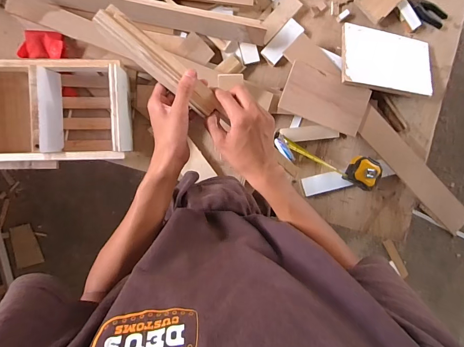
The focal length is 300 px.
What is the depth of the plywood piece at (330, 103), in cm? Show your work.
Edge pixels: (285, 83), (364, 114)
Actual size ≈ 21.2 cm
Size in pixels = √((364 − 285)² + (114 − 83)²) = 85 px
Distance from the camera = focal length × actual size ÷ size in pixels = 300 × 21.2 ÷ 85 = 74.8 cm
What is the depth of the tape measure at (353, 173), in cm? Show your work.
Edge pixels: (274, 136), (380, 179)
Actual size ≈ 28.7 cm
Size in pixels = √((380 − 274)² + (179 − 136)²) = 114 px
Distance from the camera = focal length × actual size ÷ size in pixels = 300 × 28.7 ÷ 114 = 75.5 cm
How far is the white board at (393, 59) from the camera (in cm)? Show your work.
Edge pixels: (341, 52), (431, 73)
Actual size ≈ 23.6 cm
Size in pixels = √((431 − 341)² + (73 − 52)²) = 92 px
Distance from the camera = focal length × actual size ÷ size in pixels = 300 × 23.6 ÷ 92 = 77.0 cm
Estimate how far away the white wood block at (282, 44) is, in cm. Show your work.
Edge pixels: (298, 23), (266, 60)
Actual size ≈ 12.6 cm
Size in pixels = √((298 − 266)² + (60 − 23)²) = 49 px
Distance from the camera = focal length × actual size ÷ size in pixels = 300 × 12.6 ÷ 49 = 77.1 cm
